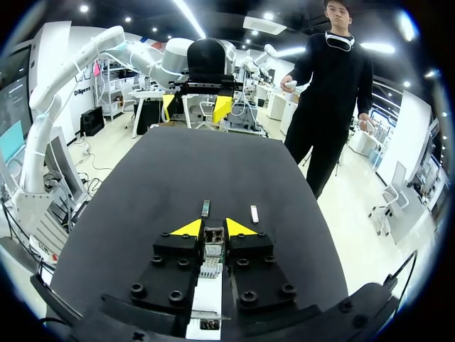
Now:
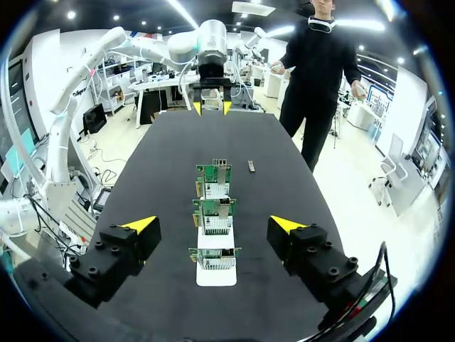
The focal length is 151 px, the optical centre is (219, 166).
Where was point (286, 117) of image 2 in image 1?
[292, 142]
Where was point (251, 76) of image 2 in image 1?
[255, 96]
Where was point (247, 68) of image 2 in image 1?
[252, 87]
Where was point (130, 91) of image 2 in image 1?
[130, 98]
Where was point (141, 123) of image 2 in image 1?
[138, 133]
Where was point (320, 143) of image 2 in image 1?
[327, 174]
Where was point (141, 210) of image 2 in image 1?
[105, 257]
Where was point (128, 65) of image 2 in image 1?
[133, 71]
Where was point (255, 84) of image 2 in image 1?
[259, 104]
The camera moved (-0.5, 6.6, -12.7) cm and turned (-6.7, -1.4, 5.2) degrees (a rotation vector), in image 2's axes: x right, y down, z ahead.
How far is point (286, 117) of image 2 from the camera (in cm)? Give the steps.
Match in image 1: (292, 142)
Lens distortion: too large to triangulate
Depth ~ 104.7 cm
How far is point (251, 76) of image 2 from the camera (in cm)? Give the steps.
Match in image 1: (255, 96)
Lens distortion: too large to triangulate
Depth ~ 474.6 cm
